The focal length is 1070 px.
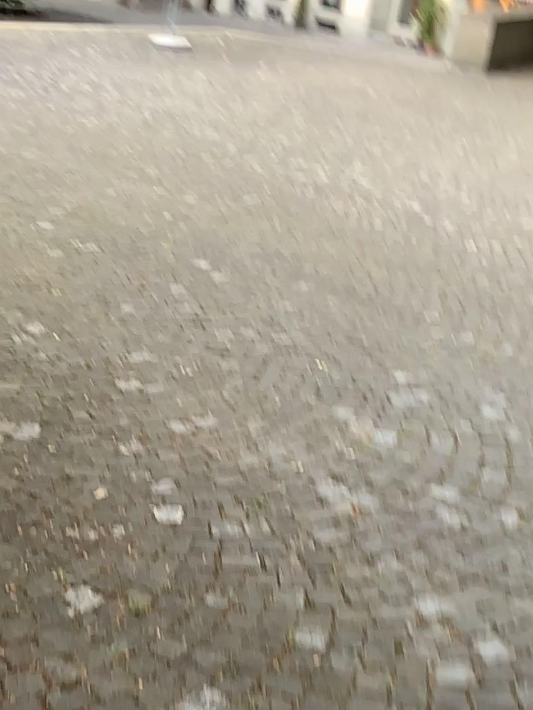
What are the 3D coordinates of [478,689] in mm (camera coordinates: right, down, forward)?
(519, 821, 2625)

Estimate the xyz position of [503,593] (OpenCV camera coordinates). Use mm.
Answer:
(672, 679, 3065)

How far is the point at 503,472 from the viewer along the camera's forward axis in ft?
12.7

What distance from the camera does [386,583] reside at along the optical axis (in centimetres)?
306

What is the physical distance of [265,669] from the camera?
264cm

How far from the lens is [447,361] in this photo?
196 inches

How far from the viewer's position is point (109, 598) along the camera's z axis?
113 inches

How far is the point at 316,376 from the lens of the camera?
181 inches

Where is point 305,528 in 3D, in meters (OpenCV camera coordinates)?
(0.12, 0.54, 3.32)

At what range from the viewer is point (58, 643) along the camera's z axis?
2652mm

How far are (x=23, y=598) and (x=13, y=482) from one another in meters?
0.67

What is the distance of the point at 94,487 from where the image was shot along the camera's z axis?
344 cm

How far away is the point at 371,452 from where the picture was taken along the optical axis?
154 inches
